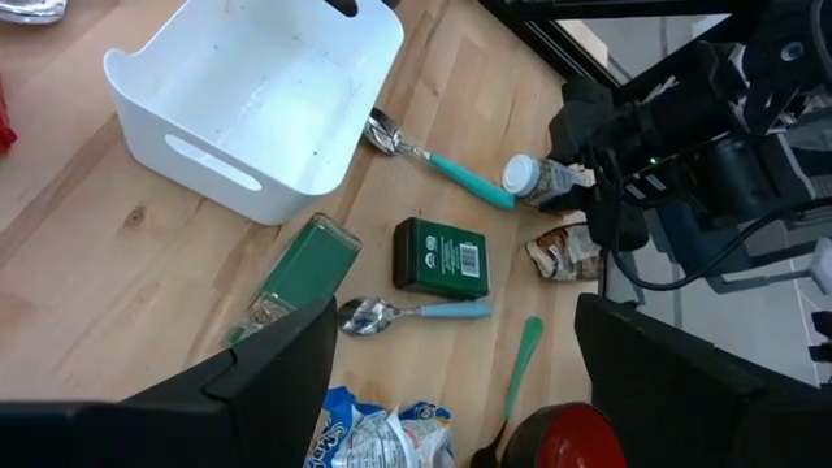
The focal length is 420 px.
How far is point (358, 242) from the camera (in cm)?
30.6
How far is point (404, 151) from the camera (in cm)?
41.0
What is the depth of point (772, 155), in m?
0.311
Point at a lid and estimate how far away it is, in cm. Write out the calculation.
Position in the image: (521, 173)
Endpoints: (512, 192), (530, 156)
Apparent size = sqrt((530 - 512)^2 + (192 - 156)^2) = 40 px
Real size ≈ 4.1 cm
Distance from the camera = focal length * real size / apparent size = 420 * 4.1 / 40 = 43.0 cm
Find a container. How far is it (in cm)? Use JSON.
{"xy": [247, 89], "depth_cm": 33.7}
